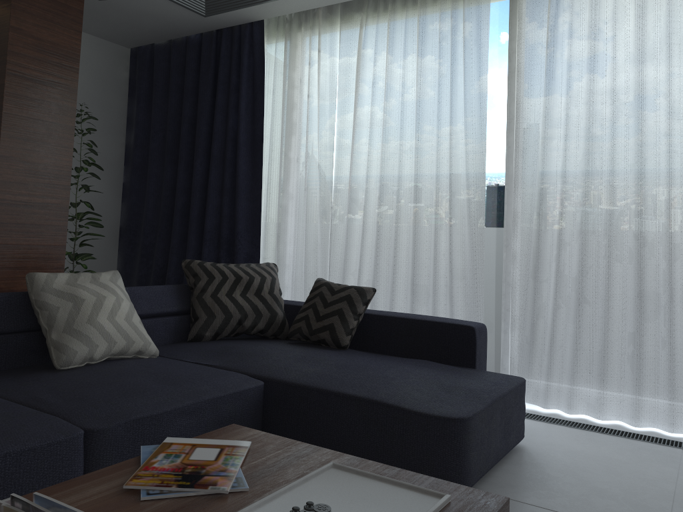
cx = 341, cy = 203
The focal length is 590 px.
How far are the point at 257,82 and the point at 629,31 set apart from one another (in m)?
2.58

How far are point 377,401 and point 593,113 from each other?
6.58ft

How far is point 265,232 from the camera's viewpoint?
4438mm

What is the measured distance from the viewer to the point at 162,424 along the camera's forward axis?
6.43 feet

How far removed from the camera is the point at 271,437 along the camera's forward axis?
5.24 feet

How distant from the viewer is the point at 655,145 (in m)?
3.08

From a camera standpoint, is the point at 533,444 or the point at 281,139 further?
the point at 281,139

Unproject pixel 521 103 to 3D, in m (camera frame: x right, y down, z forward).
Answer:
(1.05, -0.59, 3.44)

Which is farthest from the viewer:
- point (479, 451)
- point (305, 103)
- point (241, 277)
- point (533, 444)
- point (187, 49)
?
point (187, 49)

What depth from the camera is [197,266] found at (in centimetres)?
334

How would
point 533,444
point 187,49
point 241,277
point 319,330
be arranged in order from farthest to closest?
point 187,49 > point 241,277 > point 319,330 > point 533,444

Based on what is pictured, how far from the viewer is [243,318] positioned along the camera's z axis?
3.23m

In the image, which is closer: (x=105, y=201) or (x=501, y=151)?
(x=501, y=151)

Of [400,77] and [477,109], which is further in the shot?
[400,77]

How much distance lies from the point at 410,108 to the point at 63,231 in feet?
7.73

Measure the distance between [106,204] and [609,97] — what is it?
4050 mm

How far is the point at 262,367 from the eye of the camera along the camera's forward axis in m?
2.58

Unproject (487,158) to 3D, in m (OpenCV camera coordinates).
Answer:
(0.92, -0.28, 3.69)

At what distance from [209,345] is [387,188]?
62.4 inches

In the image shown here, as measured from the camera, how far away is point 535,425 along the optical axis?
298cm

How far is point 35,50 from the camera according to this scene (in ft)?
11.6

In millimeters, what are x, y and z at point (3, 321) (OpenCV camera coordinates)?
(-1386, 483, 2417)

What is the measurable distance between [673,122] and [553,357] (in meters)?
1.39
